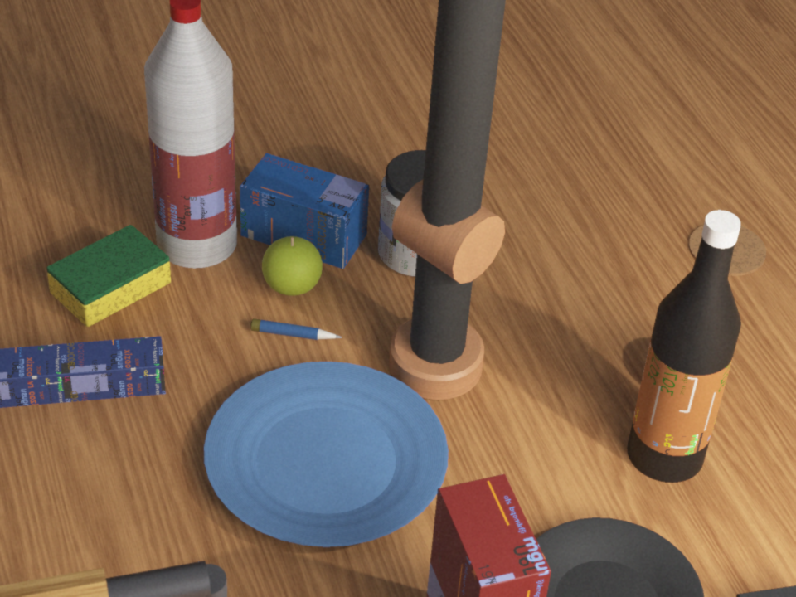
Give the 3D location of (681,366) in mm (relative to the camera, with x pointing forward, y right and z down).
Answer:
(1452, 256, 62)

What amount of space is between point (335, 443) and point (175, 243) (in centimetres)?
31.1

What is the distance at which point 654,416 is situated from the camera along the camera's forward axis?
151.0 centimetres

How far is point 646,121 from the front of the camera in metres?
1.977

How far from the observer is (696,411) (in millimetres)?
1490

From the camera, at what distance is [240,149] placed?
1.898m

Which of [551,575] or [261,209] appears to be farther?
[261,209]

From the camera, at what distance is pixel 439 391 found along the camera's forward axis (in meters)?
1.610

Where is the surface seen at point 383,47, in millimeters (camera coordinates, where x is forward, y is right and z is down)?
(2064, -19, -321)

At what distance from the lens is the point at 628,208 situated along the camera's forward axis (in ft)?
6.087

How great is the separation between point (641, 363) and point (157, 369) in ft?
1.633

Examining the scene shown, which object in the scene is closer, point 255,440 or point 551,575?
point 551,575

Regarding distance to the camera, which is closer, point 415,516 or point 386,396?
point 415,516

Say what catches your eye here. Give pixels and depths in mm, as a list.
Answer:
- box (304, 207): 1719 mm
- bottle (191, 141): 1627 mm

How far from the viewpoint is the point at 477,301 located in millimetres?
1730

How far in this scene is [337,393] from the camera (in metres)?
1.610

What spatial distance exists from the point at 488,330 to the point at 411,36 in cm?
54.3

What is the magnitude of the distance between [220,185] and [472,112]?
38.1 cm
